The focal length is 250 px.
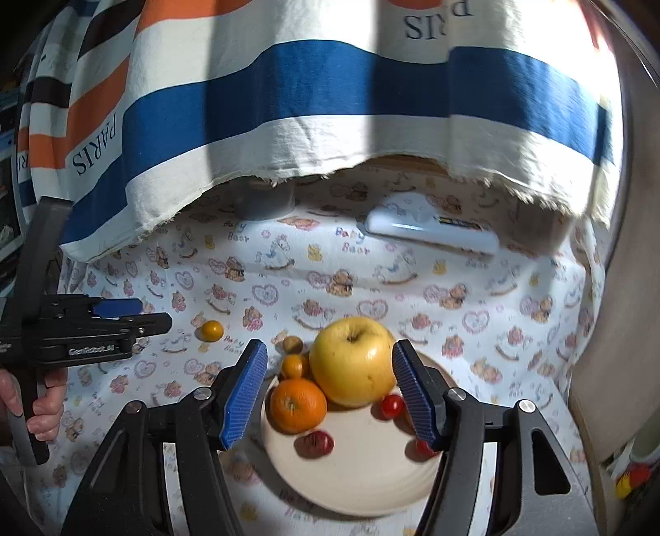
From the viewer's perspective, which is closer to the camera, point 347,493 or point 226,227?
point 347,493

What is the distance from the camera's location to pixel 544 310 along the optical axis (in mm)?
232

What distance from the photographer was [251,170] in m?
0.208

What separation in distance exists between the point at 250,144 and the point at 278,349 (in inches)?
9.18

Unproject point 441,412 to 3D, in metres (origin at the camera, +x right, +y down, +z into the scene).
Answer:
(0.035, 0.043, 0.066)

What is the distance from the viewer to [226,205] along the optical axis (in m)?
0.330

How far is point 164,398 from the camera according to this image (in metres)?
0.217

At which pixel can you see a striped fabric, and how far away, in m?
(330,103), 0.155 m

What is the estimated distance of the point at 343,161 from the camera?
7.51 inches

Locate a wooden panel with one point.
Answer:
(611,330)

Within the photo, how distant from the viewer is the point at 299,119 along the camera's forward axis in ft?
0.507

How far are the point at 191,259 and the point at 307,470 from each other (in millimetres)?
284

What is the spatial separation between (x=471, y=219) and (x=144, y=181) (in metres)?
0.368

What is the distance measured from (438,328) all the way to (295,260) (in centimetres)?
18.8

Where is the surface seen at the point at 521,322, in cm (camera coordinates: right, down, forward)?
(23.7, 5.6, 24.6)

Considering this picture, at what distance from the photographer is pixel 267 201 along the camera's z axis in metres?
0.270

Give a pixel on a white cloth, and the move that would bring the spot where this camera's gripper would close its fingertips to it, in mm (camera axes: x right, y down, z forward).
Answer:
(474,289), offset (162, -24, 123)

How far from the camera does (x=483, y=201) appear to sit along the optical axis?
0.308 meters

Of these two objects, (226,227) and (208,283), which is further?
(208,283)

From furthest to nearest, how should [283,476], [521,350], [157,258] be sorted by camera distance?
[157,258] → [521,350] → [283,476]
